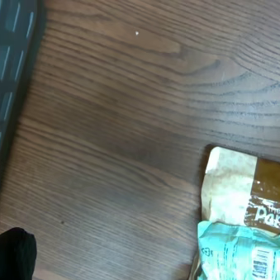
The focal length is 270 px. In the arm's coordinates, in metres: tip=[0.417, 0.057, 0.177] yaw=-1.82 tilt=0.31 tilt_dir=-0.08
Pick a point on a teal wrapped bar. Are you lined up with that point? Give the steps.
Teal wrapped bar: pixel (246, 260)
Where the gripper would land: (168, 155)
Error right in the image ≈ 0.071 m
Error up in the image ≈ -0.083 m
Image right, in the arm's axes = (cos(yaw), sin(yaw)) = (cos(-1.82), sin(-1.82)) = (-0.247, -0.969)
Image up, in the arm's axes = (-sin(yaw), cos(yaw)) = (0.969, -0.247)
Move = error right * image right + error up * image up = 0.071 * (-0.247, -0.969) + (-0.083) * (0.969, -0.247) = (-0.098, -0.048) m
New position = tip + move = (0.417, 0.057) + (-0.098, -0.048) = (0.319, 0.009) m
Distance to move = sqrt((-0.098)^2 + (-0.048)^2) = 0.109 m
Lined up (within 0.02 m)? 0.109 >= 0.02, so no
